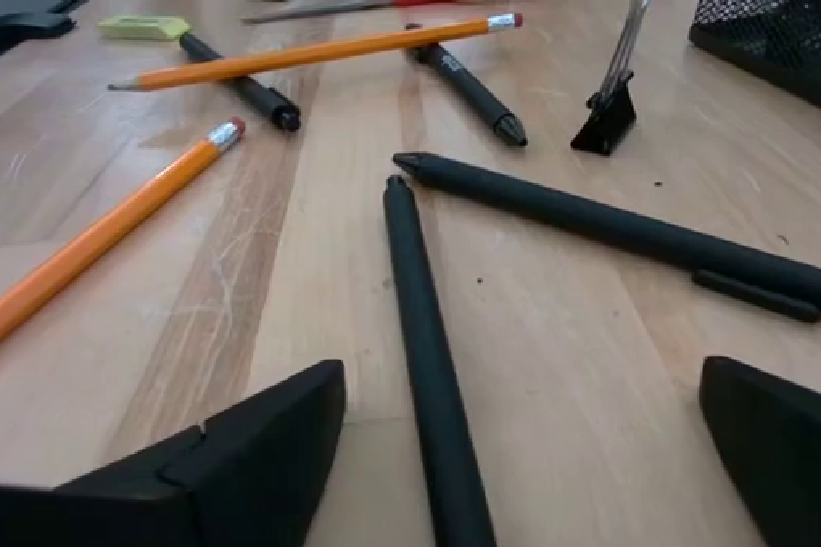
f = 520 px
> Tell me how to nudge the arm so it's aiming right at the black pen at (x=433, y=403). Answer in mm. Format: JSON Positive means right and down.
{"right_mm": -18, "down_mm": 0}
> Camera distance of the black pen at (x=433, y=403), in mm? Format: JSON
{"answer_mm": 101}
